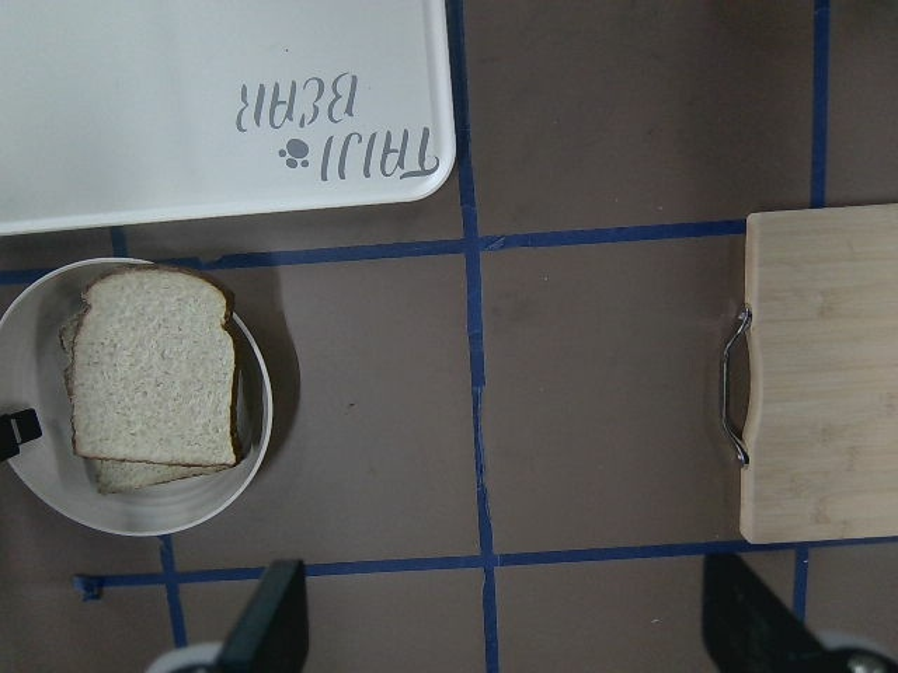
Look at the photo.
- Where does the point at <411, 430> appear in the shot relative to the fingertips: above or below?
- above
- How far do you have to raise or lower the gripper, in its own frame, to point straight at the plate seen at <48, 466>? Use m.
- down: 0.07 m
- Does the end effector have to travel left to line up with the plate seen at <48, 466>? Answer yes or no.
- yes
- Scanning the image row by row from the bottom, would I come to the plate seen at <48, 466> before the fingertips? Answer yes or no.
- no
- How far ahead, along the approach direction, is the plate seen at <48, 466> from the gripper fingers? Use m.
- 0.30 m
